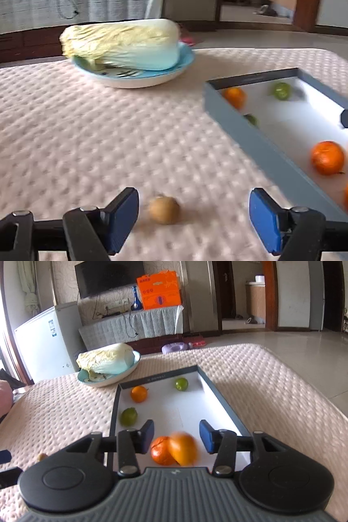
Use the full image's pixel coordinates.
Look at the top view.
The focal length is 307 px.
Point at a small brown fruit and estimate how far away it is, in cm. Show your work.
Location: (164, 209)
Edge pixels: (148, 210), (180, 210)
Apparent size = 180 - 148 = 32 px
Actual size ≈ 2.6 cm
Depth = focal length * actual size / apparent size = 307 * 2.6 / 32 = 24.9 cm
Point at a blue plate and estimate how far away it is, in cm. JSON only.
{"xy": [171, 71], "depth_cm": 44.6}
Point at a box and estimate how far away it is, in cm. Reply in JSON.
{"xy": [252, 137], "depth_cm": 31.9}
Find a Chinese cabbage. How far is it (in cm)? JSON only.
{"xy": [122, 45], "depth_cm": 45.1}
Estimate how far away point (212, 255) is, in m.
0.231
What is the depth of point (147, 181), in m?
0.297
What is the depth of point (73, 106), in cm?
40.0
